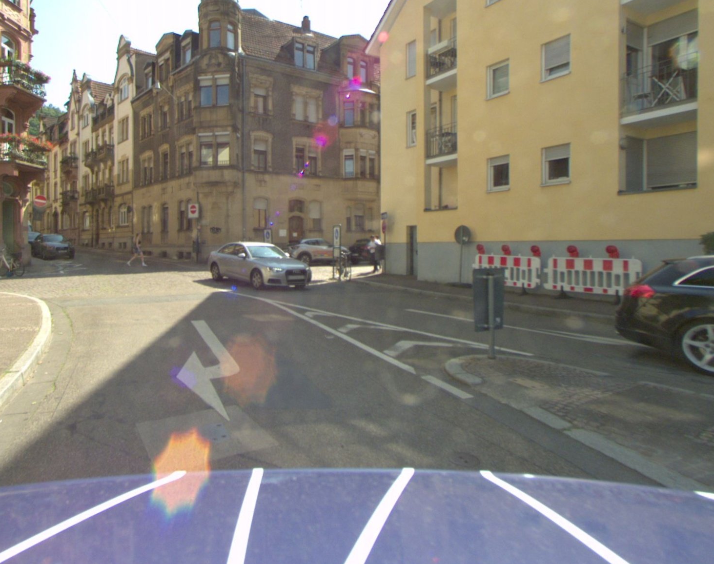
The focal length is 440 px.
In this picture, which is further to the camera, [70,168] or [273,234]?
[70,168]

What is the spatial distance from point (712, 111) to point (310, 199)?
798 inches

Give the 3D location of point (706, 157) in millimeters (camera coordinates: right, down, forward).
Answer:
(6727, -2542, 10519)

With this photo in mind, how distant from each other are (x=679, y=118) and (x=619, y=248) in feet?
9.61

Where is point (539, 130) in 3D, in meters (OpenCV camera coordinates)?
(4.63, -4.09, 12.95)

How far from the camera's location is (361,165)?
29.8 meters

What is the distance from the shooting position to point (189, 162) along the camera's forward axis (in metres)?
25.6

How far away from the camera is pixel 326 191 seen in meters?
28.7

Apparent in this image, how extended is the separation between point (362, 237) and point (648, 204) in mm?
20702

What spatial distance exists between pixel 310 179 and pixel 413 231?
11.3 metres

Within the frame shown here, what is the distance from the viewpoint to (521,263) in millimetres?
13322

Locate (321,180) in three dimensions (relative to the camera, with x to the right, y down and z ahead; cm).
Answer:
(-253, -651, 2841)

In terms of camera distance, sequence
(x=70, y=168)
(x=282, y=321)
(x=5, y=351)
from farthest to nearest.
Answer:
(x=70, y=168) → (x=282, y=321) → (x=5, y=351)

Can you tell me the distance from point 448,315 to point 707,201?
542 cm

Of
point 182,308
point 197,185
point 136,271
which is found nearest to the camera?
point 182,308

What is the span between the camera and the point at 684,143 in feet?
39.5

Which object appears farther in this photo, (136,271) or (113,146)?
(113,146)

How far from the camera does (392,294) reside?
1453 cm

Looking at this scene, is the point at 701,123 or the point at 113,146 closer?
the point at 701,123

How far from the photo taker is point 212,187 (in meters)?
23.4

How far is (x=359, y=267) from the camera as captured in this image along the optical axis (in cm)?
2428

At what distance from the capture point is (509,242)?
45.5 feet

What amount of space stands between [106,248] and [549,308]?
116 feet
